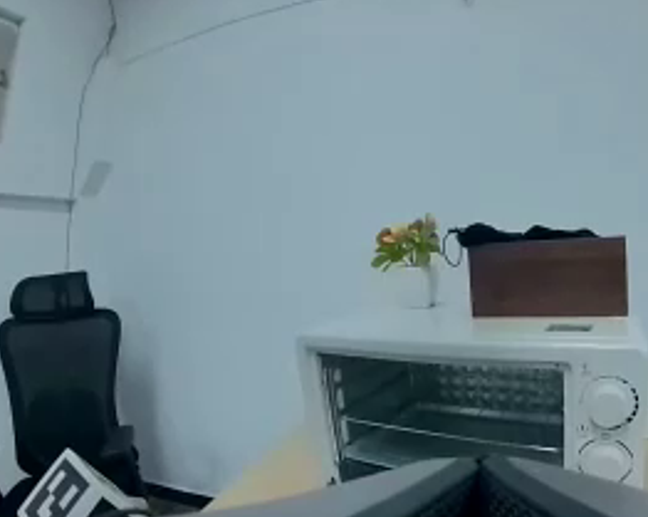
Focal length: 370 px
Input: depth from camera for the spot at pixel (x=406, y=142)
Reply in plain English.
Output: It's 1.25 m away.
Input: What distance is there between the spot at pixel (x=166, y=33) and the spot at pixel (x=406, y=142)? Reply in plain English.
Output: Roughly 1.35 m.
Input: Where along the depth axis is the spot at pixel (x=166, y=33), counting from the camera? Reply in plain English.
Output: Depth: 1.75 m.
